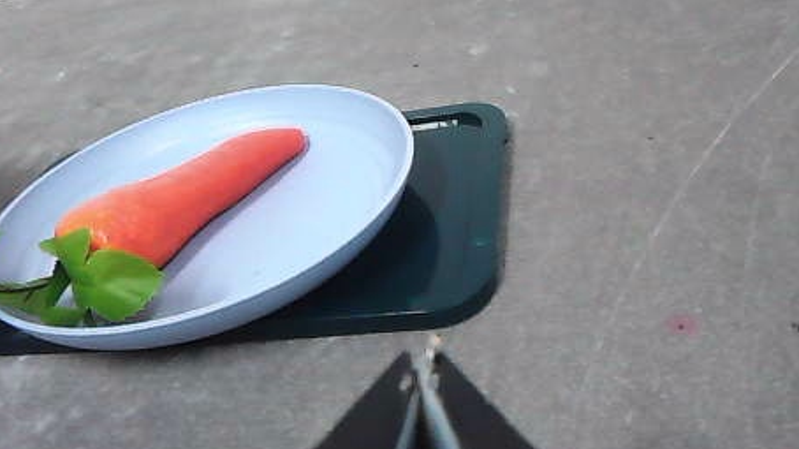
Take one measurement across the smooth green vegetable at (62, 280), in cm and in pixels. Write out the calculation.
Actual size ≈ 3.4 cm
Endpoints: (62, 236), (62, 324)
Size in pixels = 324 − 236 = 88 px
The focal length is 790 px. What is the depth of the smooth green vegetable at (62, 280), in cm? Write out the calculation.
Depth = focal length × actual size / size in pixels = 790 × 3.4 / 88 = 30.5 cm
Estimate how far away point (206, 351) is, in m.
0.319
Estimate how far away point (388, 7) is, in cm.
59.5
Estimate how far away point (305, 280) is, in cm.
30.0
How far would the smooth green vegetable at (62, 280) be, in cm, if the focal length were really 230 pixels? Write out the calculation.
Depth = focal length × actual size / size in pixels = 230 × 3.4 / 88 = 8.9 cm
